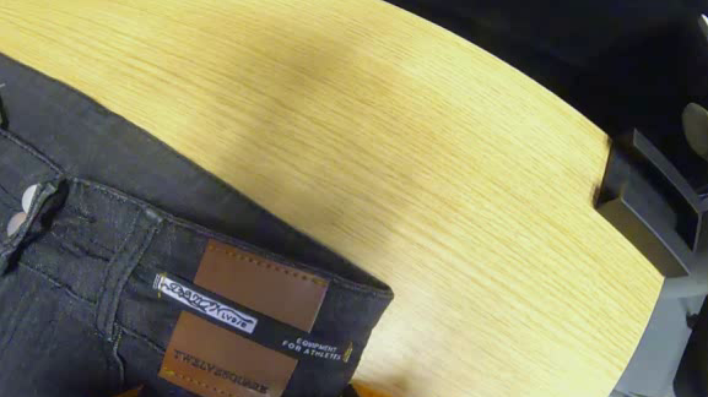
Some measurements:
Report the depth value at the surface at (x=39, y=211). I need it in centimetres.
It's roughly 12.6 cm from the lens.
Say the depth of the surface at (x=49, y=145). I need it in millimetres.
Close to 146 mm.
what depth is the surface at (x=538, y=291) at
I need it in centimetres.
Estimated at 16.4 cm.
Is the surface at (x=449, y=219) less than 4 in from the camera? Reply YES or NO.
NO
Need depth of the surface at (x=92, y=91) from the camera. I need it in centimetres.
Estimated at 16.7 cm.
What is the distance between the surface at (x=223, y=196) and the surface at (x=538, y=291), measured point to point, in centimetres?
14.8 cm
